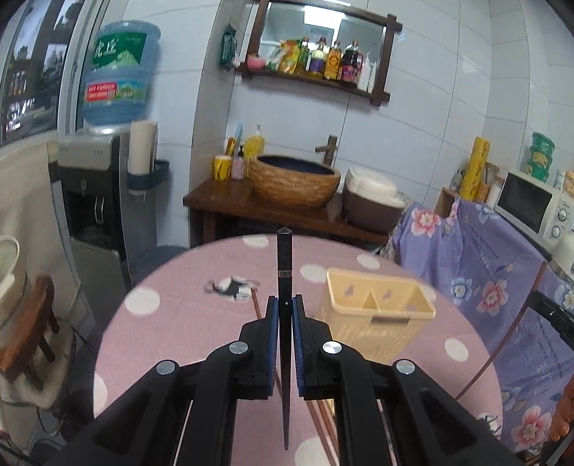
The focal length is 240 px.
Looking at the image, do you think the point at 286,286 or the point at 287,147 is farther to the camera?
the point at 287,147

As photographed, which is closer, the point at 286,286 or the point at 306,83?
the point at 286,286

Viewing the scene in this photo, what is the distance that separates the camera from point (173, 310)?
1.182 feet

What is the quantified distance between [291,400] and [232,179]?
1.000 meters

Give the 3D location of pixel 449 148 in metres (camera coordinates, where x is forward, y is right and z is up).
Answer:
(1.081, 0.949, 0.508)

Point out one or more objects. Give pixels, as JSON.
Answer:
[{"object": "metal band", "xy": [284, 274]}]

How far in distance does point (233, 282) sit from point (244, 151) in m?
0.823

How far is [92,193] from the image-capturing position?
59.1 centimetres

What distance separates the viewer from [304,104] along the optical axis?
1063 millimetres

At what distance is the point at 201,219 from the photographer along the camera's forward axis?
101.0cm

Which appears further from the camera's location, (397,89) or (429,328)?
(397,89)

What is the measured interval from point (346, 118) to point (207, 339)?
1.147 metres

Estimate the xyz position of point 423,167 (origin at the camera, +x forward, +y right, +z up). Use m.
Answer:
(1.154, 0.782, 0.383)

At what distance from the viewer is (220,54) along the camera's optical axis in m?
0.731

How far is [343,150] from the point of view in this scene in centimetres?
115.6

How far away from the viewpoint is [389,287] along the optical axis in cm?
30.3

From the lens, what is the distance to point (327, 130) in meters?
1.118

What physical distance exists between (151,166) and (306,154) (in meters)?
0.774
